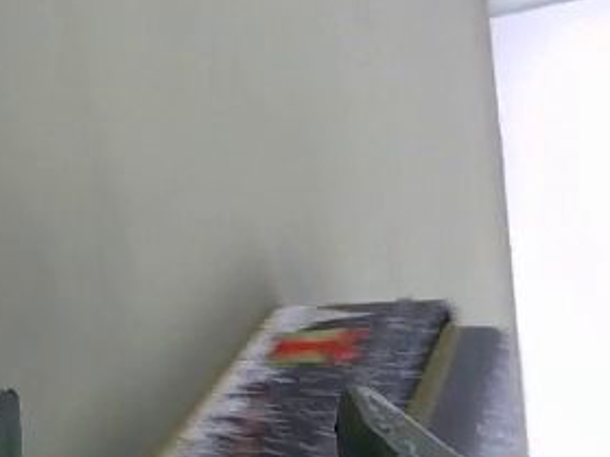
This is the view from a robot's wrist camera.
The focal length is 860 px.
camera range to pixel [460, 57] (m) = 0.57
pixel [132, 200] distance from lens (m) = 0.20
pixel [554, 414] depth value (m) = 0.73
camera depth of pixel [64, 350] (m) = 0.17
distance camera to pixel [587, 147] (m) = 0.70
